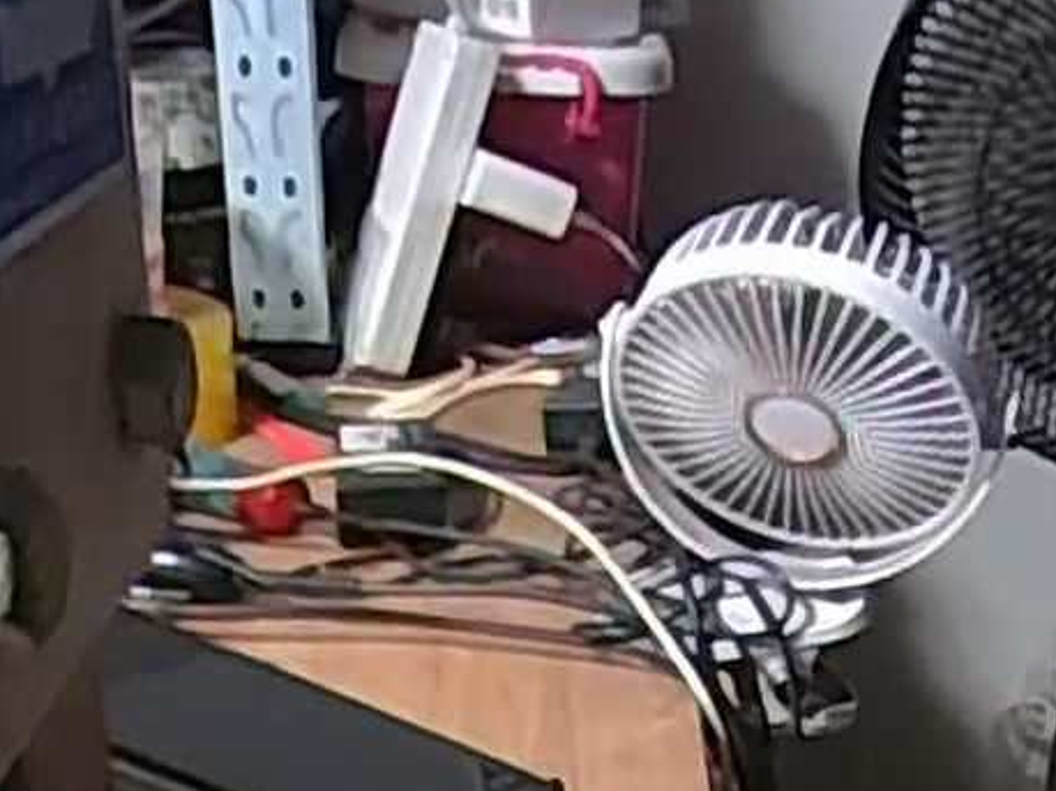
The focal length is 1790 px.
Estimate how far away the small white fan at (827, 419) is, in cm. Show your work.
Edges: (601, 395), (1003, 395)
True span ≈ 15.8 cm
Span in pixels = 1003 − 601 = 402 px
Distance from the camera = focal length × true span / span in pixels = 1790 × 15.8 / 402 = 70.4 cm
